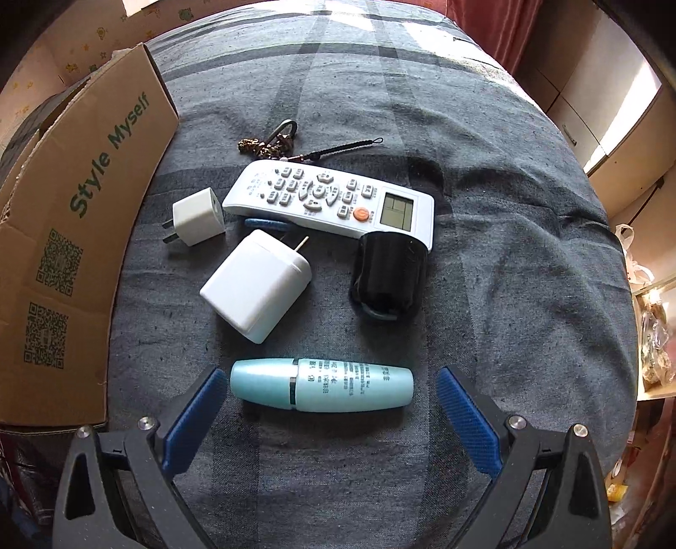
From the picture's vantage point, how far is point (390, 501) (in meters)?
0.104

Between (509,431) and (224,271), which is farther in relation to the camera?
(224,271)

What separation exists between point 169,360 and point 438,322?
15.8 centimetres

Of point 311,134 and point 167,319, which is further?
point 311,134

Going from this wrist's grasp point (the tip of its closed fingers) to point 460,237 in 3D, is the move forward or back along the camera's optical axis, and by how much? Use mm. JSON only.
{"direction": "forward", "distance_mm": 24}

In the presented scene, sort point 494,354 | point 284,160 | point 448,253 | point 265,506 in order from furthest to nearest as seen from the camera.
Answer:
1. point 284,160
2. point 448,253
3. point 494,354
4. point 265,506

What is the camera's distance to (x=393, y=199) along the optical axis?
0.502ft

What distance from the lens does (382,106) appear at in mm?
197

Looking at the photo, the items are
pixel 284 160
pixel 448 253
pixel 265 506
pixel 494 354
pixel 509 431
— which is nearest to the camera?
pixel 509 431

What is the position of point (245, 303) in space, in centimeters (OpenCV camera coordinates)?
(-4.3, 0.5, 12.3)

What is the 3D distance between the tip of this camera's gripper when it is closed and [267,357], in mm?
36

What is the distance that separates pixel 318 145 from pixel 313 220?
0.276 feet

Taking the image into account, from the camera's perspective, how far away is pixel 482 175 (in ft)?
0.550

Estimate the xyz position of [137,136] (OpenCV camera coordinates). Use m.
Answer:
(-0.160, -0.129, 0.137)

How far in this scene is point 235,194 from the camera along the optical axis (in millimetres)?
150

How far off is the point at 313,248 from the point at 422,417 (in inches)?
4.43

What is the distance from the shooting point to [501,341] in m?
0.130

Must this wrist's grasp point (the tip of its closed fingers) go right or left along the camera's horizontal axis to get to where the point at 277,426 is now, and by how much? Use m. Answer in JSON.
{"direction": "left", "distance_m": 0.030}

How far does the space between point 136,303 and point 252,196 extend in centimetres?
10.9

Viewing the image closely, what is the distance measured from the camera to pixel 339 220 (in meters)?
0.144

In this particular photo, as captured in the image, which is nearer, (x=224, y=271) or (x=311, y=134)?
(x=224, y=271)

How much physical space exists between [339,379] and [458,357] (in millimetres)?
69

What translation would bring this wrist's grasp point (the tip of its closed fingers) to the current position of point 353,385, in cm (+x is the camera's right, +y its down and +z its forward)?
(0.8, 0.4, -2.0)

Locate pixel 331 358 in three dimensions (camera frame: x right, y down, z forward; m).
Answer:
(-0.001, 0.034, 0.132)

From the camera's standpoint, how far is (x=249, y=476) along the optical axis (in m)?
0.110

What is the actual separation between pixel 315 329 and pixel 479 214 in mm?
137

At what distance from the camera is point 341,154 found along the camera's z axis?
0.175 meters
